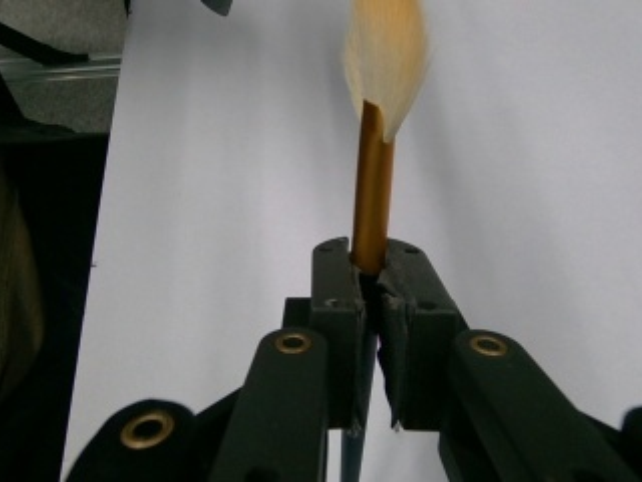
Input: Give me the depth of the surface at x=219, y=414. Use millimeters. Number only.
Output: 62
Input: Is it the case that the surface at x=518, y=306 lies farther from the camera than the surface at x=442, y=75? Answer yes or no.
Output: no
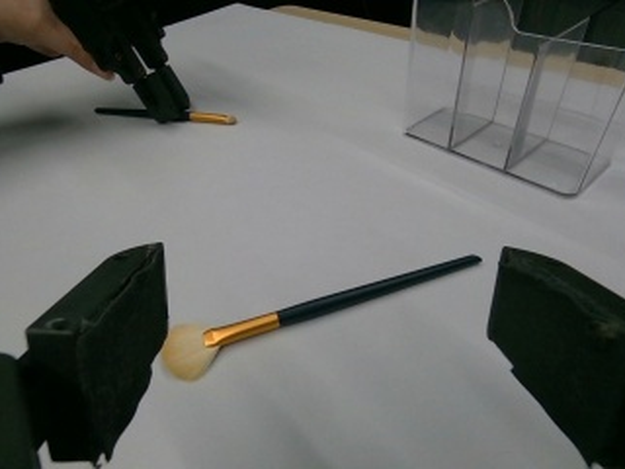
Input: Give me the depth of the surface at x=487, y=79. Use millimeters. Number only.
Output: 259
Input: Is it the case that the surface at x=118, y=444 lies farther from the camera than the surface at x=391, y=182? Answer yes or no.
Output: no
